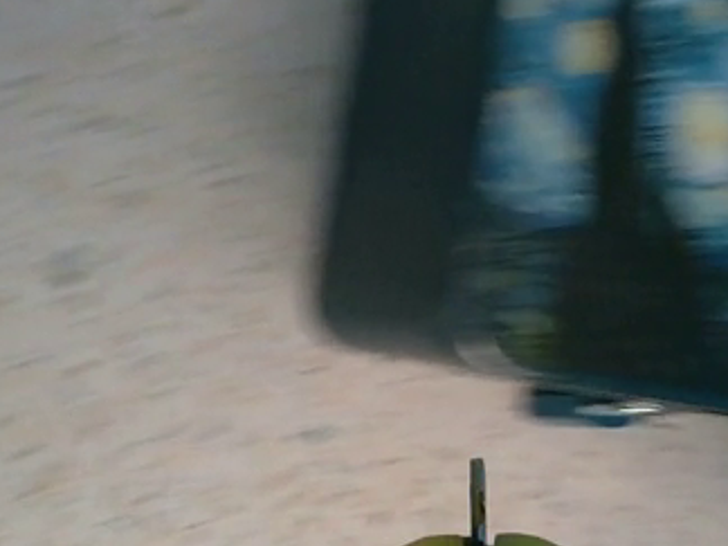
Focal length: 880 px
Could you estimate how far the point at (104, 113) is from the camera? 8.1 inches
Could you estimate how far the point at (425, 481) is from the camera? 9.4 inches
Could you estimate how far the point at (702, 261) is from the camera? 7.4 inches
Could you estimate how far the point at (144, 212) is from the camera? 8.2 inches
Could you estimate how far the point at (358, 108) is from the camera? 8.7 inches
Could you estimate how far the point at (32, 317) is from the camera? 7.7 inches
Work out how far the point at (607, 147) is from the camera's viewpoint. 6.9 inches
